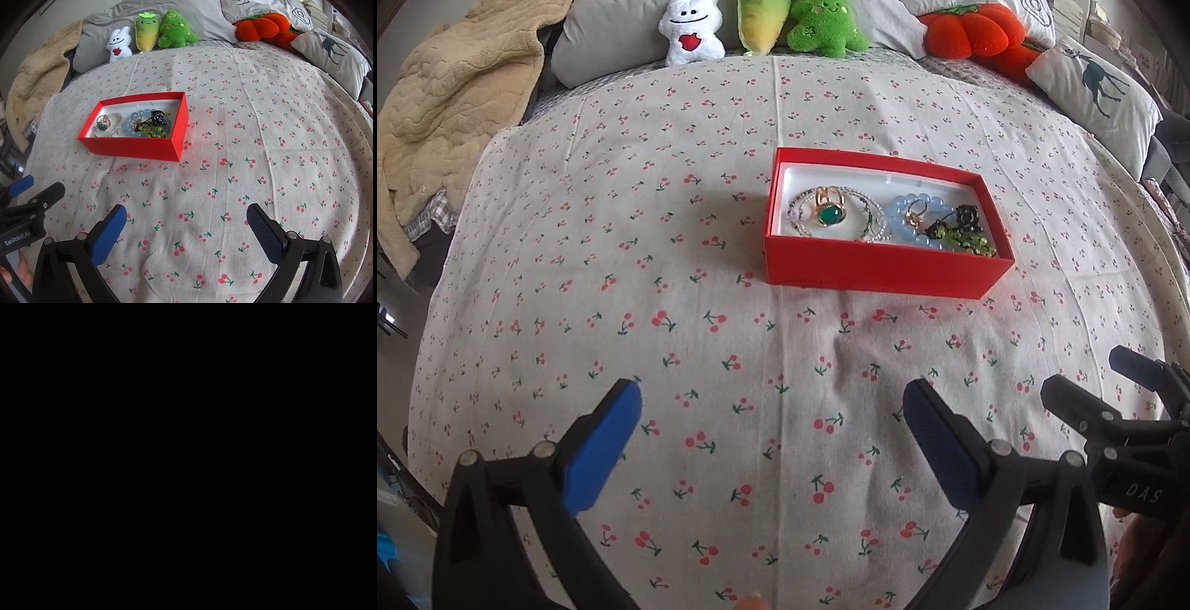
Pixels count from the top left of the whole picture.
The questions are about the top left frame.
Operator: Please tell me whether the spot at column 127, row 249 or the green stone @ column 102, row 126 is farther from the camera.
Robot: green stone @ column 102, row 126
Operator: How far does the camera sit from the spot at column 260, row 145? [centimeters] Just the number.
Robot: 19.8
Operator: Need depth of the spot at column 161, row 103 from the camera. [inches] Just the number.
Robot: 8.4
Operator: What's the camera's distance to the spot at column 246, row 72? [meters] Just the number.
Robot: 0.291
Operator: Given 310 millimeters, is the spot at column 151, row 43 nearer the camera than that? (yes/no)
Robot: No.
